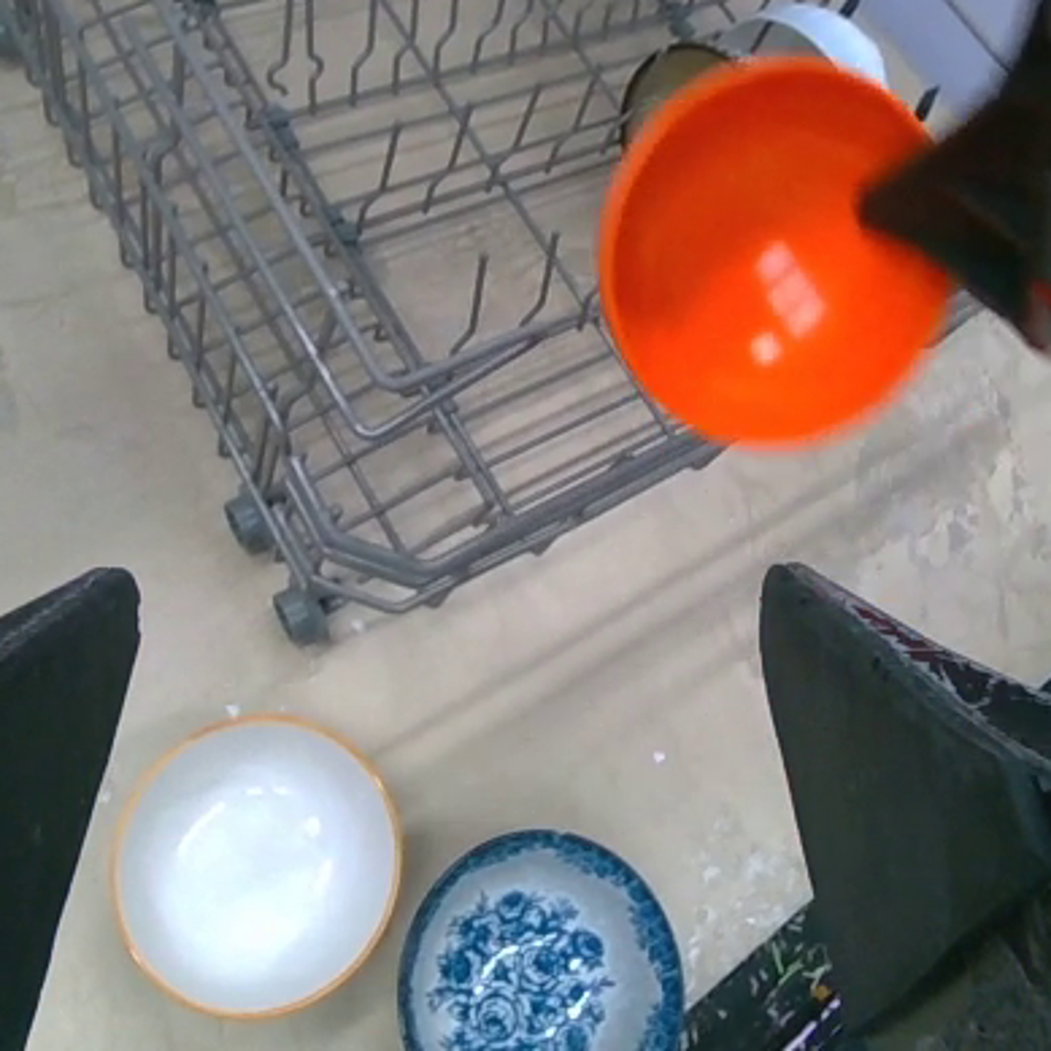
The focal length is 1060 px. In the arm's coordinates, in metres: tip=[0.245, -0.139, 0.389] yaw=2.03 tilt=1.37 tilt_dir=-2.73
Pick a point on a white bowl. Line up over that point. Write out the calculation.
White bowl: at (260, 836)
Where the gripper would land: (276, 882)
Offset right in the image ~ -0.009 m
Offset up in the image ~ 0.018 m
Image right, in the arm's axes = (cos(yaw), sin(yaw)) = (cos(2.03), sin(2.03)) = (-0.443, 0.896)
Image up, in the arm's axes = (-sin(yaw), cos(yaw)) = (-0.896, -0.443)
Move = offset right * image right + offset up * image up = -0.009 * (-0.443, 0.896) + 0.018 * (-0.896, -0.443) = (-0.012, -0.016) m
Goal = tip + move = (0.245, -0.139) + (-0.012, -0.016) = (0.233, -0.155) m
Length of the move = sqrt((-0.012)**2 + (-0.016)**2) = 0.02000 m
Lined up to begin with (within 0.02 m)? 0.02000 >= 0.02, so no
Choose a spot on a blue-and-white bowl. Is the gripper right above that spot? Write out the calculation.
Blue-and-white bowl: at (541, 949)
Where the gripper would land: (276, 882)
Offset right in the image ~ 0.119 m
Offset up in the image ~ -0.024 m
Image right, in the arm's axes = (cos(yaw), sin(yaw)) = (cos(2.03), sin(2.03)) = (-0.443, 0.896)
Image up, in the arm's axes = (-sin(yaw), cos(yaw)) = (-0.896, -0.443)
Move = offset right * image right + offset up * image up = 0.119 * (-0.443, 0.896) + (-0.024) * (-0.896, -0.443) = (-0.031, 0.117) m
Goal = tip + move = (0.245, -0.139) + (-0.031, 0.117) = (0.214, -0.022) m
Length of the move = sqrt((-0.031)**2 + 0.117**2) = 0.121 m
Lined up (within 0.02 m)? 0.121 >= 0.02, so no
